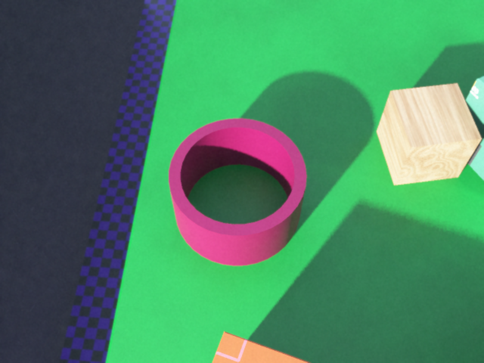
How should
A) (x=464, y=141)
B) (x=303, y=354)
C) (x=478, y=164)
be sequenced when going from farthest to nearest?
(x=478, y=164) → (x=464, y=141) → (x=303, y=354)

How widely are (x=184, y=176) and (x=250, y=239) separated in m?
0.07

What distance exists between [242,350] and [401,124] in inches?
7.90

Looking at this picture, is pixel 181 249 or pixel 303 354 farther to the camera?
pixel 181 249

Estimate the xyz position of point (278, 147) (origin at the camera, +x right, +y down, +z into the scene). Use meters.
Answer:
(0.026, -0.023, 0.402)

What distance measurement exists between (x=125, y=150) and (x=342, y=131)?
1.16 meters

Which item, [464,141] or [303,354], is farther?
[464,141]

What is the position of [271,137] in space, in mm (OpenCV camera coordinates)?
(20, -31, 400)

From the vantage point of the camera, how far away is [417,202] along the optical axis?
428 mm

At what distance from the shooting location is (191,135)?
400 mm

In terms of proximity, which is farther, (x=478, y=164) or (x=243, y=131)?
(x=478, y=164)

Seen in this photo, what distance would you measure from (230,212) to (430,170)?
0.494 feet

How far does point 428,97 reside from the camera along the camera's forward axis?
0.41 m

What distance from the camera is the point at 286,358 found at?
0.30 meters

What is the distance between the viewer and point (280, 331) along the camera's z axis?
37.8cm

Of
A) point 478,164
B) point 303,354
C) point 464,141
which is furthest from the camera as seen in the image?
point 478,164

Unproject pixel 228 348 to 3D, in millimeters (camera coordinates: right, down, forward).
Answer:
(-7, 86, 299)

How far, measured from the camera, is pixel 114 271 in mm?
1369

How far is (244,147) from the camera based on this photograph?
42.5 cm

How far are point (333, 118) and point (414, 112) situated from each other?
3.02 inches

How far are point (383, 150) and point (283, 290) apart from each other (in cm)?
14.0

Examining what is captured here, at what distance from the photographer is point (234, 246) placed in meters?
0.37

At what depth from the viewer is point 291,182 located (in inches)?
15.90
